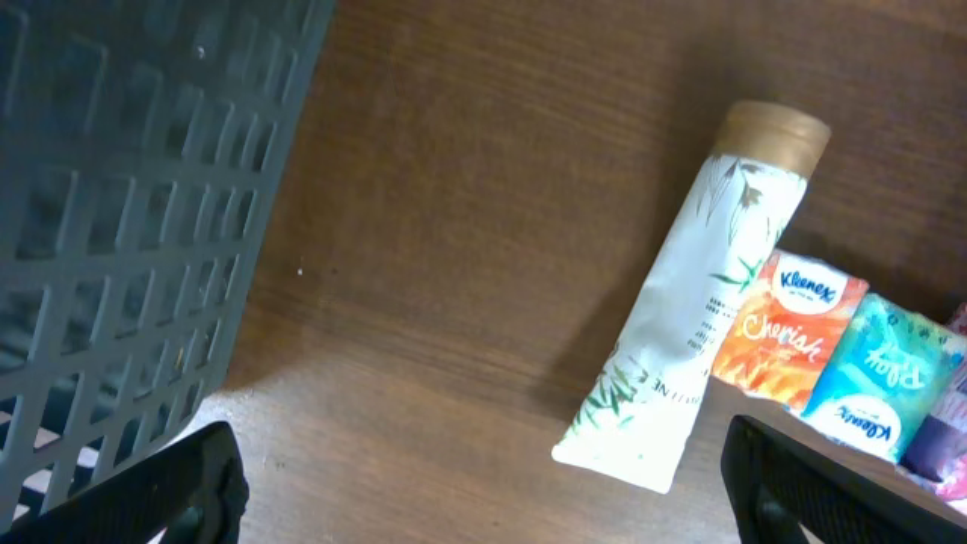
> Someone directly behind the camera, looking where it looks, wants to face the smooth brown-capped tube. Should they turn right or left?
right
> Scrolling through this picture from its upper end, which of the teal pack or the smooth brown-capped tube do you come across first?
the smooth brown-capped tube
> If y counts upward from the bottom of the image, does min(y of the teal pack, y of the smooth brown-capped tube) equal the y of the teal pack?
yes
